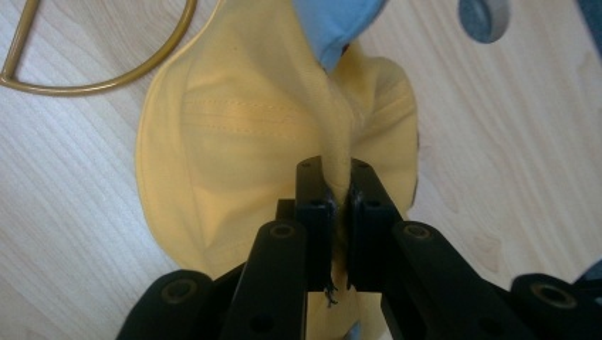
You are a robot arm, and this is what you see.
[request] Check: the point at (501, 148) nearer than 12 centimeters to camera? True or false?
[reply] False.
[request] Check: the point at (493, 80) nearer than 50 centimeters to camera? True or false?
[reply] True.
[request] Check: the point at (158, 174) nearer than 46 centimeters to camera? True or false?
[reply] True.
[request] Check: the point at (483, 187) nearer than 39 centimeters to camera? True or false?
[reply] True.
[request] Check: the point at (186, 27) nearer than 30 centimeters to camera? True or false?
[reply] True.
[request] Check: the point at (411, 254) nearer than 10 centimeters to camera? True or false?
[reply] True.
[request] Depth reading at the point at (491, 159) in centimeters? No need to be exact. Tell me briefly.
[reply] Looks like 26 centimeters.
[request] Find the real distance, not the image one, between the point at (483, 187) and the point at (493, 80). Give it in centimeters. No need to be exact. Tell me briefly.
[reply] My estimate is 9 centimeters.
